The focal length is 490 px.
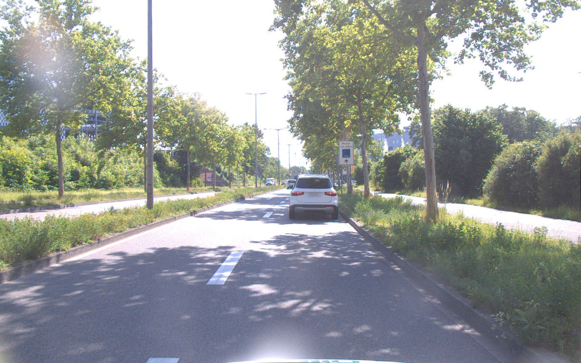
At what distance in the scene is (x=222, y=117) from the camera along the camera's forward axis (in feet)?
236

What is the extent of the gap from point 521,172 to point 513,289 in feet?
64.7

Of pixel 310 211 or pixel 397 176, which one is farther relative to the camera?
pixel 397 176

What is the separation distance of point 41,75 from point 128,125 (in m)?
14.3

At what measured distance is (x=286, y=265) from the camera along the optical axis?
845cm

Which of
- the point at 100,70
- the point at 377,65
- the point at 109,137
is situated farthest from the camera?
the point at 109,137

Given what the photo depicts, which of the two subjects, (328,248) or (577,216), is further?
(577,216)

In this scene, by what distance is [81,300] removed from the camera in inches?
236

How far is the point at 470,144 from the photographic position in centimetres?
3325

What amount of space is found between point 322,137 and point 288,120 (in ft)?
41.7

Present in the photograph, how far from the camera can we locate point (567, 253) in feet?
29.2

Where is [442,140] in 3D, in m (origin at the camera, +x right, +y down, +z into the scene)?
(10.69, -2.64, 35.52)

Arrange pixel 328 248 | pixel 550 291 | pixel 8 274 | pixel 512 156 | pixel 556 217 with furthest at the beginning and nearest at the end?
1. pixel 512 156
2. pixel 556 217
3. pixel 328 248
4. pixel 8 274
5. pixel 550 291

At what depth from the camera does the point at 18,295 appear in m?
6.21

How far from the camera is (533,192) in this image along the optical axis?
887 inches

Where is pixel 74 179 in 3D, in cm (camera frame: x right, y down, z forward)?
(-2415, 11, 5340)

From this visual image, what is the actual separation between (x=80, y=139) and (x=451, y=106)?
177ft

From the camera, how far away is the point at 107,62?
26508mm

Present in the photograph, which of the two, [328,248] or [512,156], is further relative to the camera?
[512,156]

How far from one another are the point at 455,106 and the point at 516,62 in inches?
889

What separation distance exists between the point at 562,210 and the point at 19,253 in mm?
17971

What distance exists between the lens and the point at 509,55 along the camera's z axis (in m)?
13.7

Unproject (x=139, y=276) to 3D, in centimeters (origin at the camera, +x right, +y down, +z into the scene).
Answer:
(-237, 142, 743)
